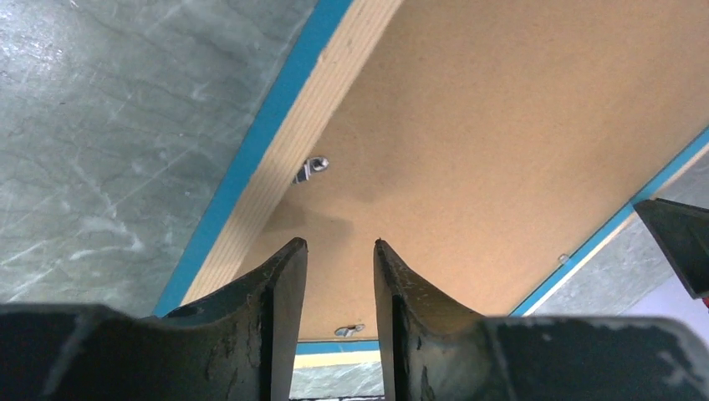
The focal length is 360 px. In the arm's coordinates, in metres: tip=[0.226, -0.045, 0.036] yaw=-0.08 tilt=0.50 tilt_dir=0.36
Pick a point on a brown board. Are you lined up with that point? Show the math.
Brown board: pixel (522, 106)
Going straight down, the gripper lands at: (319, 214)
Gap right in the image: about 0.105 m
Gap up in the image: about 0.035 m
Image right, in the arm's axes = (cos(yaw), sin(yaw)) = (cos(-0.08), sin(-0.08)) = (0.997, -0.080)
Image up, in the arm's axes = (-sin(yaw), cos(yaw)) = (0.080, 0.997)
Move = gap right * image right + gap up * image up = 0.105 * (0.997, -0.080) + 0.035 * (0.080, 0.997) = (0.107, 0.026) m
Goal = tip + move = (0.226, -0.045) + (0.107, 0.026) = (0.333, -0.019) m
Length of the move = sqrt(0.107^2 + 0.026^2) = 0.110 m
Lined up (within 0.02 m)? 0.110 >= 0.02, so no
